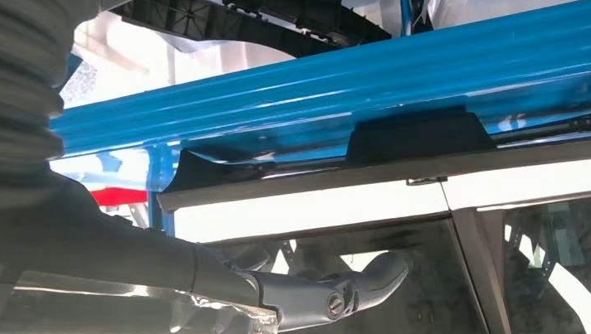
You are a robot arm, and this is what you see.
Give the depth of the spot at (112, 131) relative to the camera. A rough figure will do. Around 22 centimetres.
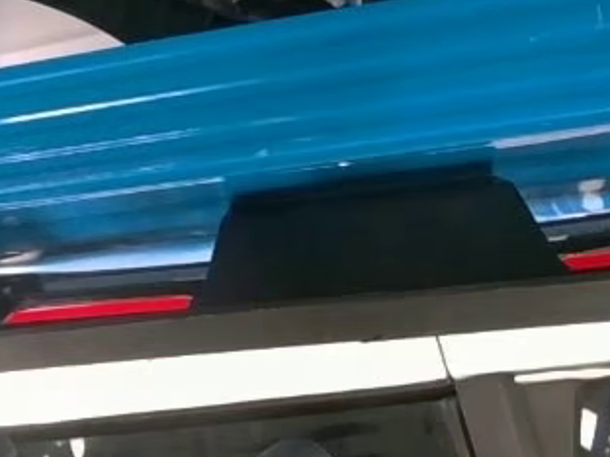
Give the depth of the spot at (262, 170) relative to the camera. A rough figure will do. Around 19 centimetres.
